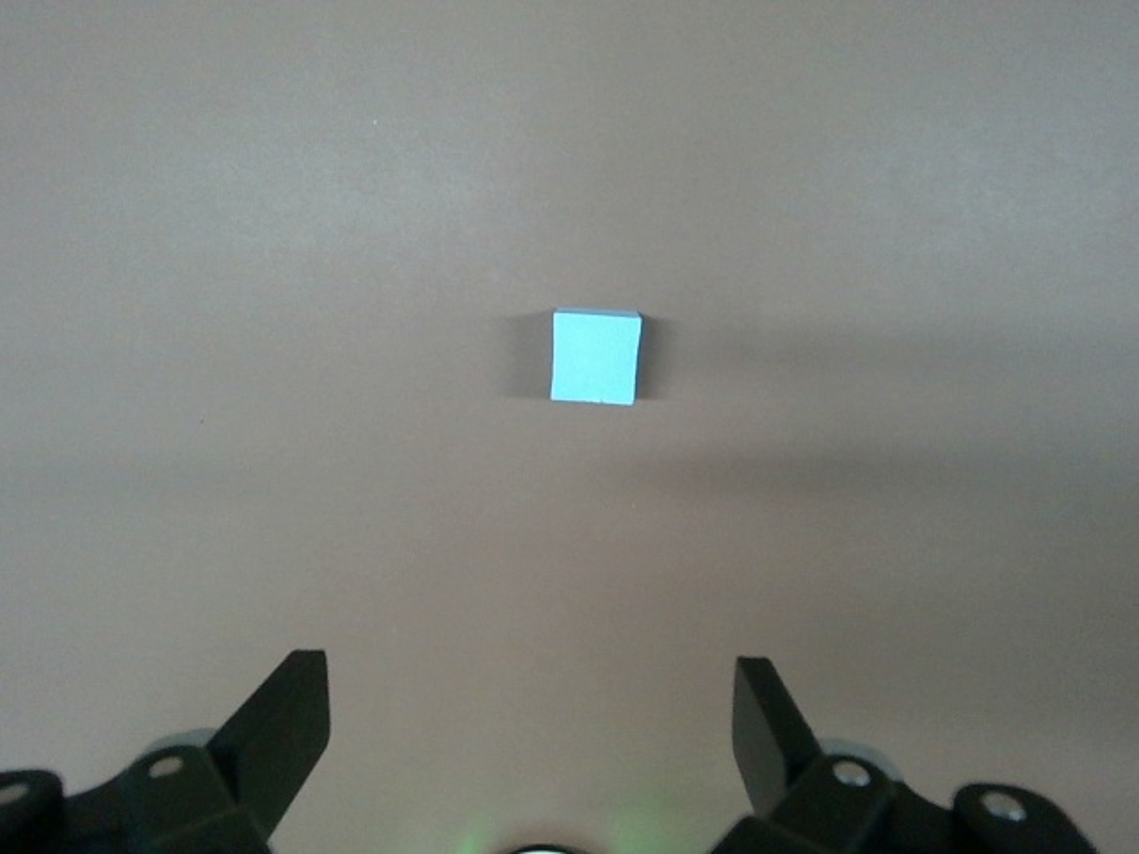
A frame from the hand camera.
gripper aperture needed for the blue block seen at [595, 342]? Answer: About 6 centimetres across.
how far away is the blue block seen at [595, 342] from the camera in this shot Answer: I'd say 47 centimetres.
